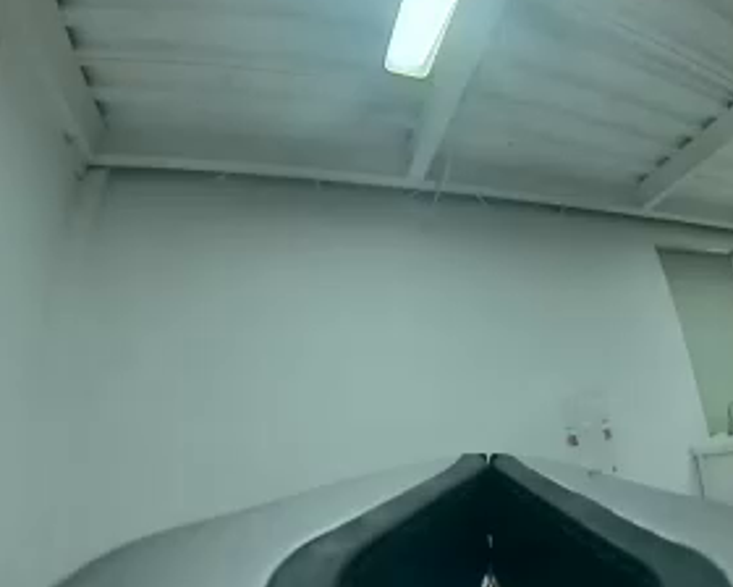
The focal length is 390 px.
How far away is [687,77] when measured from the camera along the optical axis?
5.140ft

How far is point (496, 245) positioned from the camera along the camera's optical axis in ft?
8.145

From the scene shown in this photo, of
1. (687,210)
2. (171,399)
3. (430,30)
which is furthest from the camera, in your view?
(687,210)

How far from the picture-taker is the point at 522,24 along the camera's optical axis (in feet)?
4.868

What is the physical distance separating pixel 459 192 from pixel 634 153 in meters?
1.330

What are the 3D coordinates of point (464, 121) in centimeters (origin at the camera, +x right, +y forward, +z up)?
(53.9, 213.0, 100.8)

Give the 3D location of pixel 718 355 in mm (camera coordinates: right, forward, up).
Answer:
(2909, 2481, -608)

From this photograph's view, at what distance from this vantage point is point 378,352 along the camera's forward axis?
2146 millimetres

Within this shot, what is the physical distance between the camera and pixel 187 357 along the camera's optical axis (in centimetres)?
202.6

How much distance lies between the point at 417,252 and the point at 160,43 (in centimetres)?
176.3

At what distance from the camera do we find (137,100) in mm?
2026

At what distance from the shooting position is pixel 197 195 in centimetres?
234.6

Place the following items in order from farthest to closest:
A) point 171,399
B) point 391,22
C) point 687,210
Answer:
point 687,210 → point 171,399 → point 391,22

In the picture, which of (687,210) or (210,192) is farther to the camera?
(687,210)

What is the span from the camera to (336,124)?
220.9cm

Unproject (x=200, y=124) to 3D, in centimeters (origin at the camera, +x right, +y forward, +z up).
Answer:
(-100.0, 221.3, 94.5)

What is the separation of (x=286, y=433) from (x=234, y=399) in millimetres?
303

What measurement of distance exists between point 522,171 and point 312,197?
1413 mm

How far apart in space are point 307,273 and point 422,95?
116.1 cm

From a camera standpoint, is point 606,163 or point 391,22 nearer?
point 391,22

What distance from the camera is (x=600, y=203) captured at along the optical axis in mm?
2515

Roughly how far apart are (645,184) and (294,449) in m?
3.034

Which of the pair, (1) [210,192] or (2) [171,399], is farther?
(1) [210,192]
